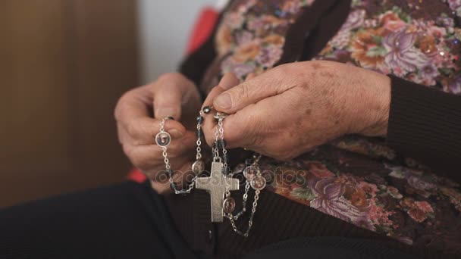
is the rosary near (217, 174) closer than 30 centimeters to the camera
no
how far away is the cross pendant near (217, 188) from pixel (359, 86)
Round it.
13 centimeters
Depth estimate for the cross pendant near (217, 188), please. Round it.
52 centimeters
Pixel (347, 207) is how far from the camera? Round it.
51 centimeters
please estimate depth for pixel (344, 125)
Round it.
51 centimeters
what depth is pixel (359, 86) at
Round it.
50 centimeters
